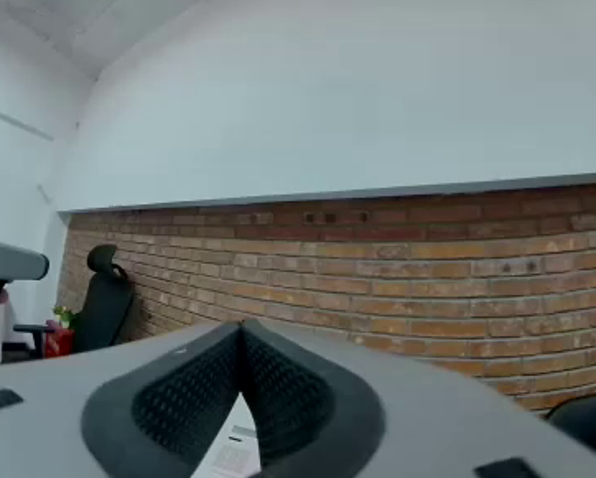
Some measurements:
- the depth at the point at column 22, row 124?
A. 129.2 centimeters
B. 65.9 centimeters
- A. 129.2 centimeters
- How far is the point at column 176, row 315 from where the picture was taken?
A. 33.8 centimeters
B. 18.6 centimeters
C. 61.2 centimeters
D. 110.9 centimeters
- D. 110.9 centimeters
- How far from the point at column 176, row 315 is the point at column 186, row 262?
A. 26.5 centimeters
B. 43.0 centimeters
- A. 26.5 centimeters
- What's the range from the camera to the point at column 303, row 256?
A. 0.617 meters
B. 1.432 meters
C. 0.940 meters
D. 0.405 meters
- C. 0.940 meters
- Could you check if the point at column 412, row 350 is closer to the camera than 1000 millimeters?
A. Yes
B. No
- A. Yes
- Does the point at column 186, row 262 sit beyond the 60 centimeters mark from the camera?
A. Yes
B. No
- A. Yes
